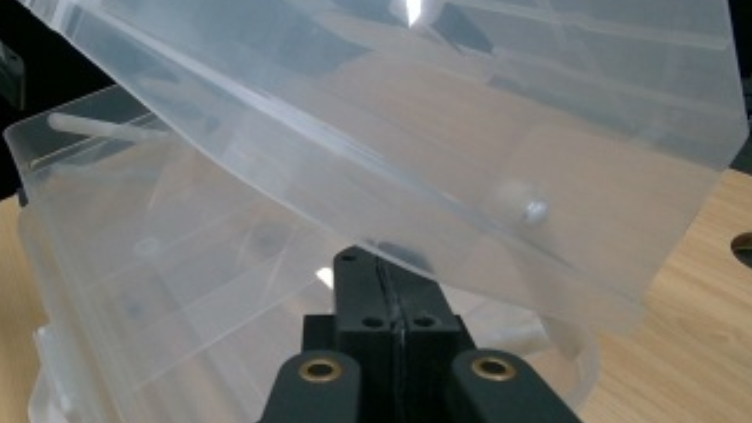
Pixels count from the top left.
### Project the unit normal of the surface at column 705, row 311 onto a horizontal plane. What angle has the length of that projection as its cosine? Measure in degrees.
90

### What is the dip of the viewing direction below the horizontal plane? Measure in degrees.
37

